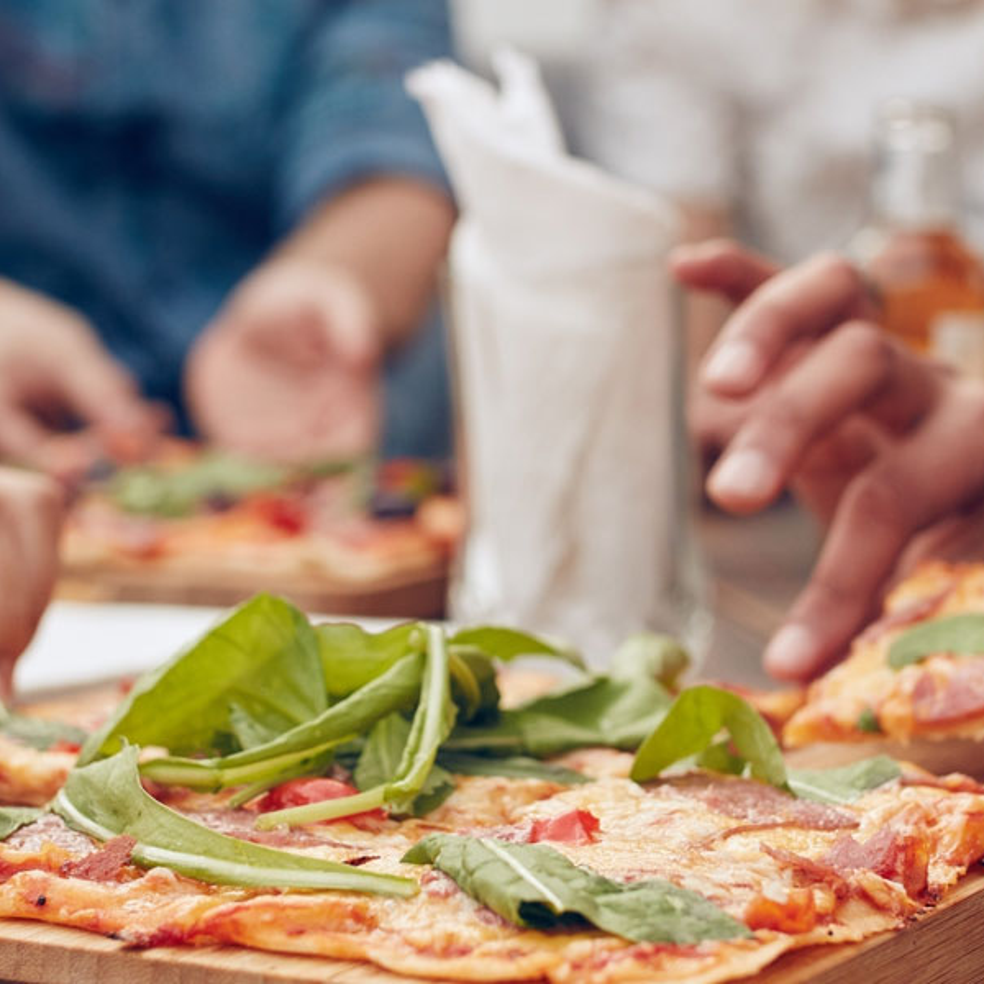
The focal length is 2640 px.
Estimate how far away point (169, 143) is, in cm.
194.7
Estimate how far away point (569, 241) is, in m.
0.823
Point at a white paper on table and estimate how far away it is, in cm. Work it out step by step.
Pixel: (563, 373)
Opposite edges: (505, 51), (607, 651)
Apparent size = √((607 − 505)² + (651 − 51)²) = 609 px
Physical size ≈ 19.5 cm
Distance = focal length × physical size / apparent size = 2640 × 19.5 / 609 = 84.5 cm
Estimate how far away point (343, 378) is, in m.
1.534
